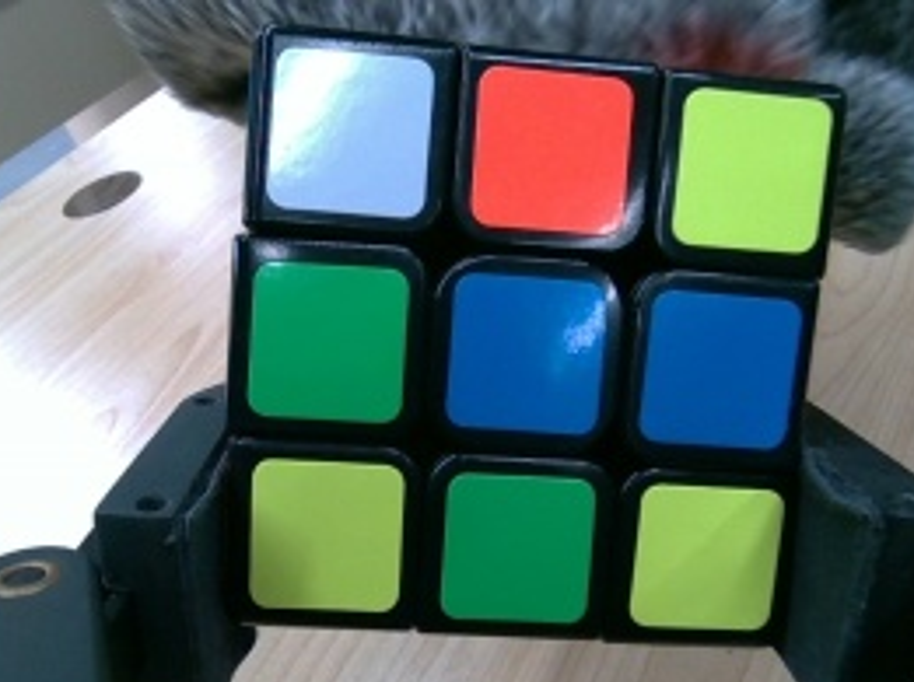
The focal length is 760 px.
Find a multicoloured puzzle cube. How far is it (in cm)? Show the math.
Position in the image: (530, 253)
Endpoints: (495, 631), (552, 57)
Size in pixels = sqrt((552 - 495)^2 + (631 - 57)^2) = 577 px
Physical size: about 6.2 cm
Distance = focal length * physical size / size in pixels = 760 * 6.2 / 577 = 8.2 cm
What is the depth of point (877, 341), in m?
0.220
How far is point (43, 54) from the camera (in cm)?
156.3
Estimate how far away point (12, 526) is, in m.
0.259
